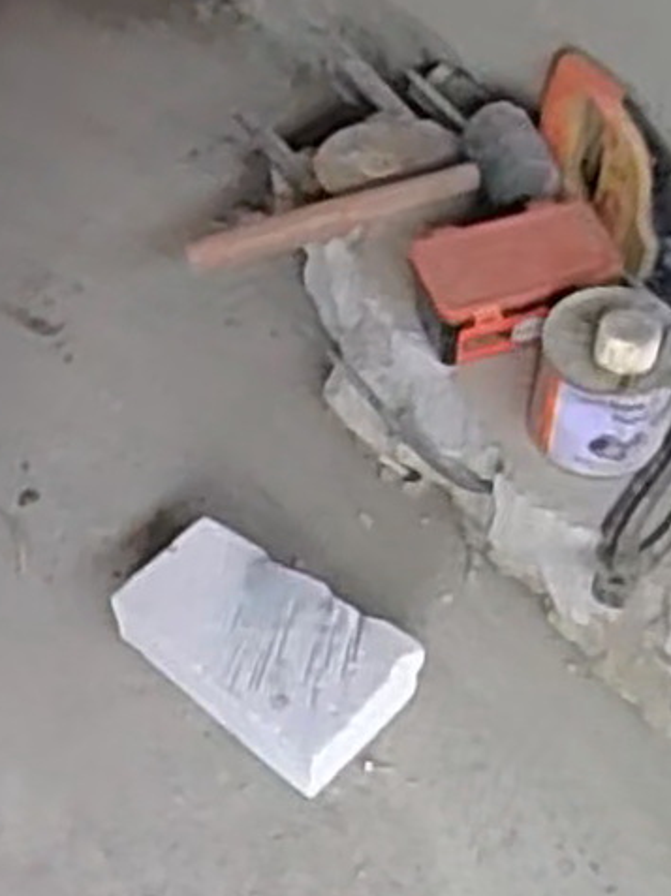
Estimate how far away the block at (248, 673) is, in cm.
106.6
